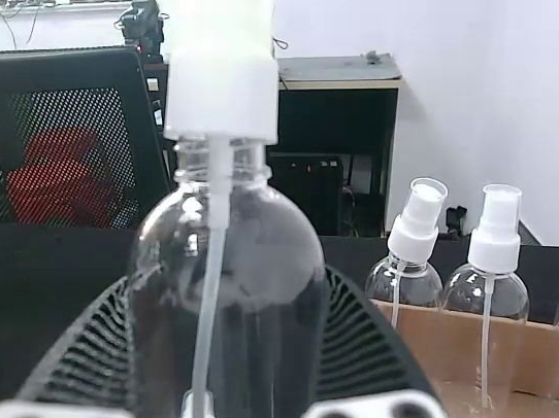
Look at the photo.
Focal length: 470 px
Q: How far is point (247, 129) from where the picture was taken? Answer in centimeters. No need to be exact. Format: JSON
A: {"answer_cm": 10}
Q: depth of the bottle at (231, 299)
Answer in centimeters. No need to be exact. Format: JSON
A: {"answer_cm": 10}
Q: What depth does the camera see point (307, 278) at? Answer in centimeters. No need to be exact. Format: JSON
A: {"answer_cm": 10}
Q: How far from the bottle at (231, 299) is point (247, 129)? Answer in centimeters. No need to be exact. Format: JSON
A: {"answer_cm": 4}
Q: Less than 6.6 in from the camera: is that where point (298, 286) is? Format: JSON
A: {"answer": true}
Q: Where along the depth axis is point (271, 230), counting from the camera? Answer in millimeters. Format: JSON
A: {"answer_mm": 102}
